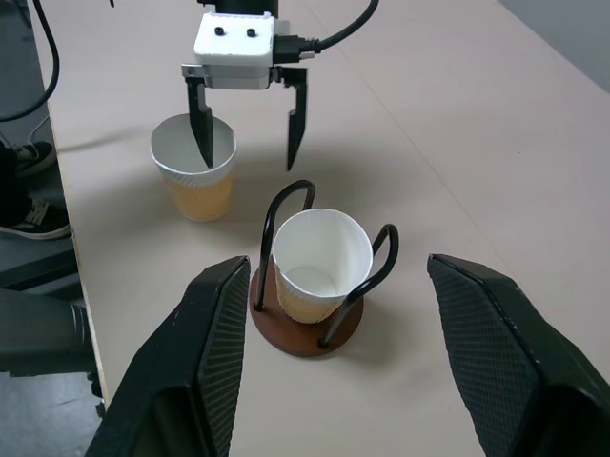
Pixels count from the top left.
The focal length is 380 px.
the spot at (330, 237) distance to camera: 31 centimeters
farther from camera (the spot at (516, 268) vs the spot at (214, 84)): The spot at (516, 268)
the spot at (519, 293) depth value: 7 centimeters
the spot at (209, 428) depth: 6 centimeters
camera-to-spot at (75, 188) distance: 39 centimeters
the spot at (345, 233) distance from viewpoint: 30 centimeters
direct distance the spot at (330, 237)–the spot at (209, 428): 25 centimeters
